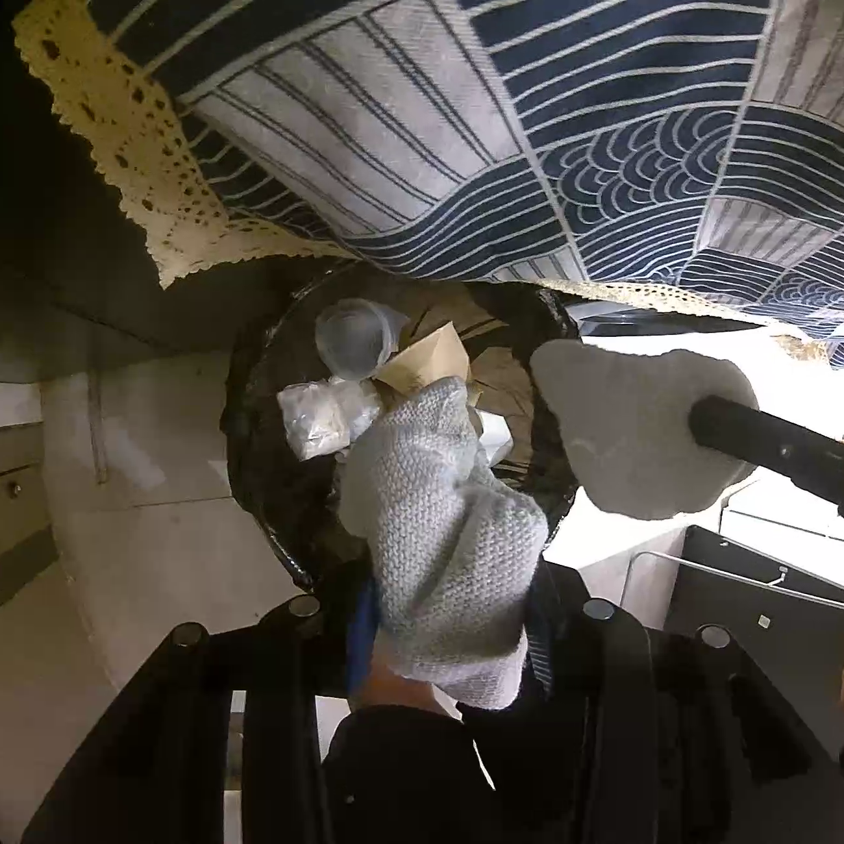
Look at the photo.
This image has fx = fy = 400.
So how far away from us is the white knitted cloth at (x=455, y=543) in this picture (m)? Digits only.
0.092
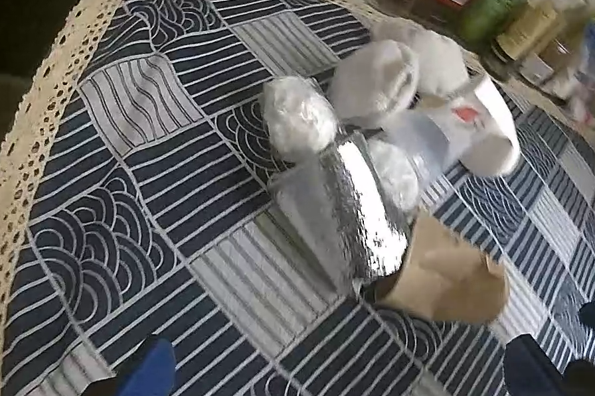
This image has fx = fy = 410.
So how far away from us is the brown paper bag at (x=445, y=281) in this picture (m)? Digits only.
0.252
